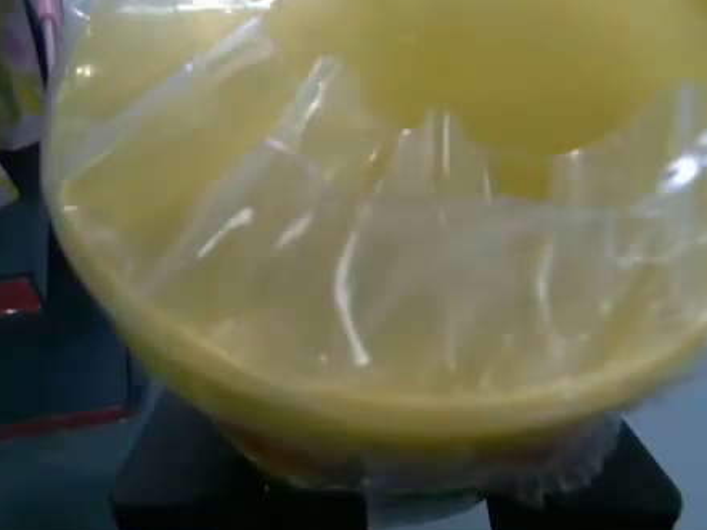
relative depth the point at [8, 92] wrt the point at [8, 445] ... -0.310 metres
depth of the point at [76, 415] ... 0.824 metres
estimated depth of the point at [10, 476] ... 0.826 metres
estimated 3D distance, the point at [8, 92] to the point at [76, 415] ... 0.524 metres
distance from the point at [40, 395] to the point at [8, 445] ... 0.111 metres
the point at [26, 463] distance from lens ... 0.838 metres
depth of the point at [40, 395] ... 0.822 metres
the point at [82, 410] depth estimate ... 0.824 metres
